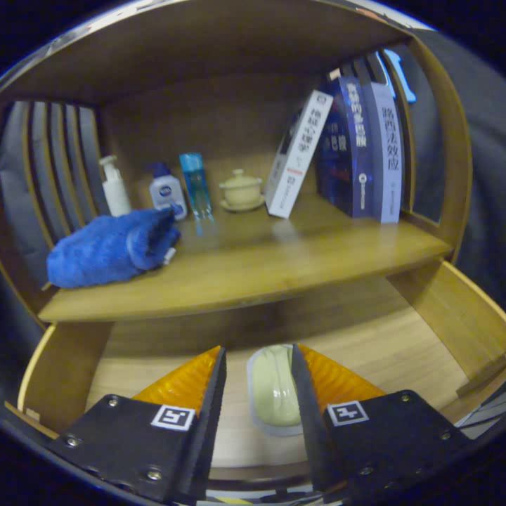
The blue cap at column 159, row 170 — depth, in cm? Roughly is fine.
approx. 37 centimetres
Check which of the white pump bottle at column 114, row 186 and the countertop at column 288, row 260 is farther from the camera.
the white pump bottle
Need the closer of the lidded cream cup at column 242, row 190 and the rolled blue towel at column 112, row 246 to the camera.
the rolled blue towel
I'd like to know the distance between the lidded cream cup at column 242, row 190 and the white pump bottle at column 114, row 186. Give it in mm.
approx. 240 millimetres
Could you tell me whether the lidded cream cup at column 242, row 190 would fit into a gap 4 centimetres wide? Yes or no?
no
